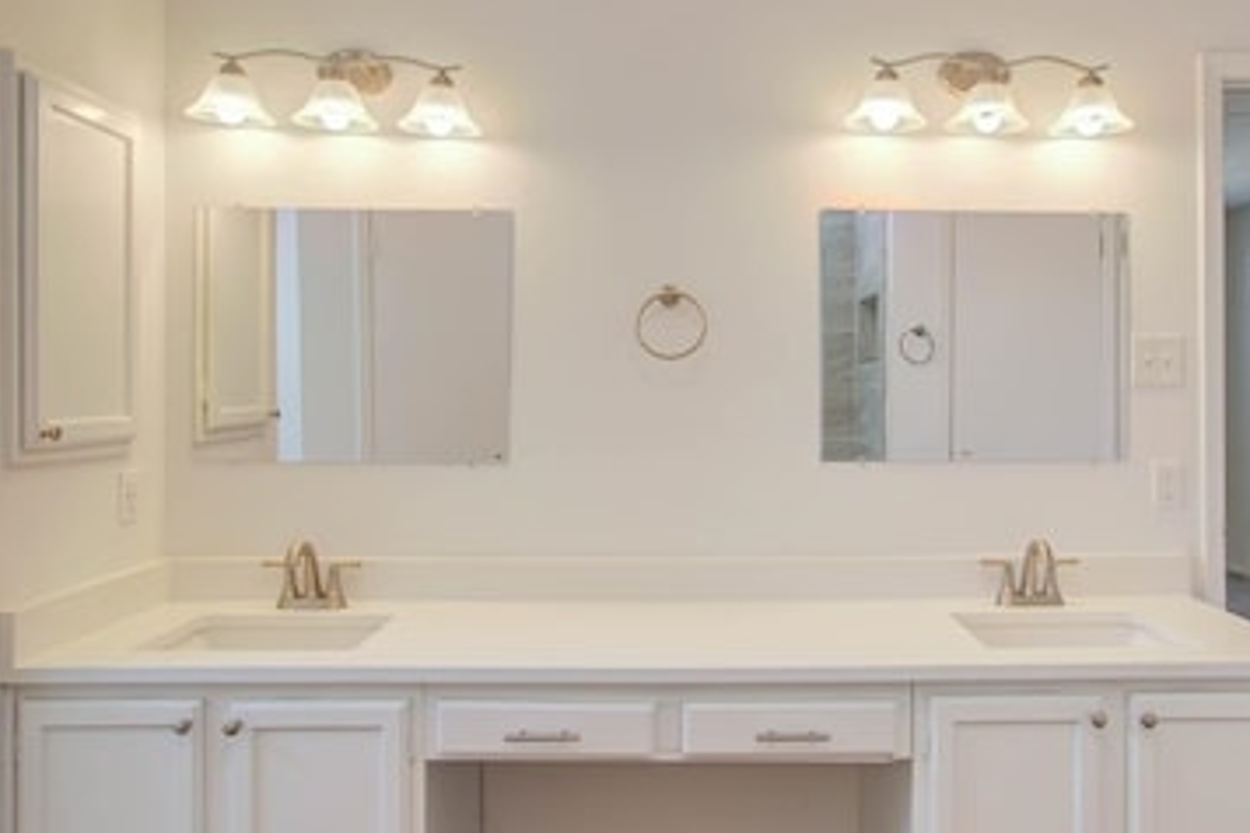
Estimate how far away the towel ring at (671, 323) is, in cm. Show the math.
Opposite edges: (671, 284), (671, 362)
Real size ~ 19.1 cm
Apparent size = 362 - 284 = 78 px
Focal length ~ 980 px
Distance = focal length * real size / apparent size = 980 * 19.1 / 78 = 240.0 cm
